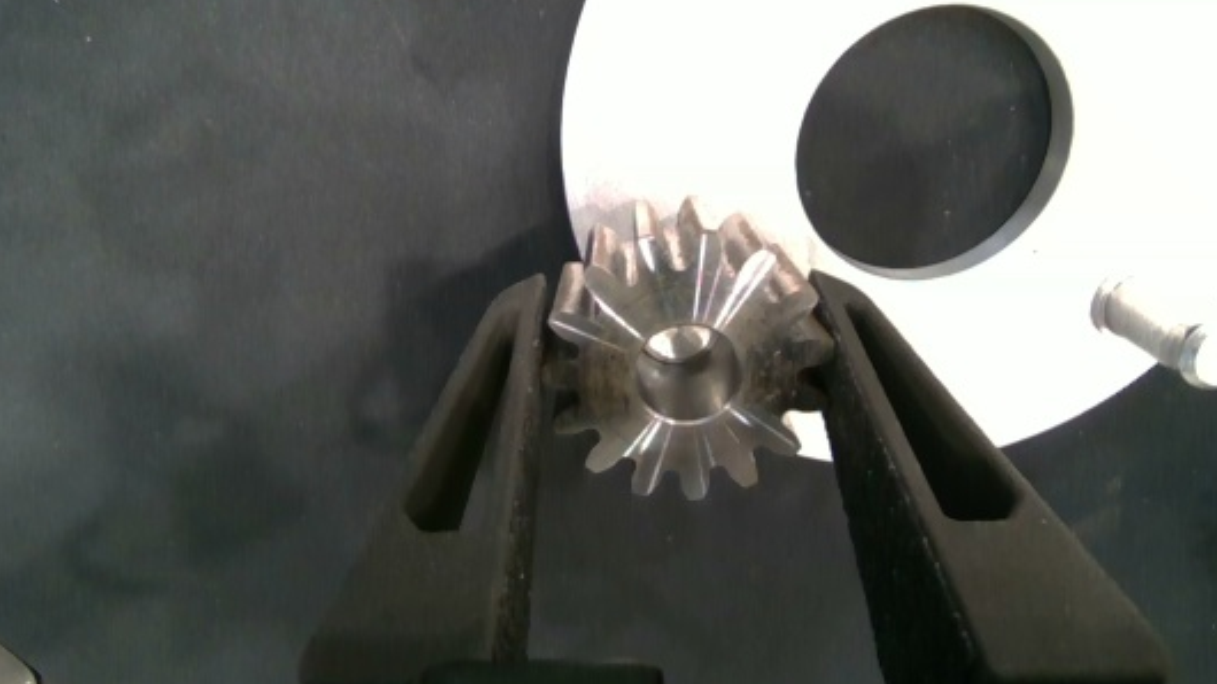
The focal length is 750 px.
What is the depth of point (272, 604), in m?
0.20
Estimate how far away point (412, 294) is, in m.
0.16
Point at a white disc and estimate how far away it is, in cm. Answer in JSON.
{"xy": [1165, 10], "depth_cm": 12.9}
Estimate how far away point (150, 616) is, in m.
0.20
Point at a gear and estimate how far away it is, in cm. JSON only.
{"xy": [685, 301], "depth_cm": 10.5}
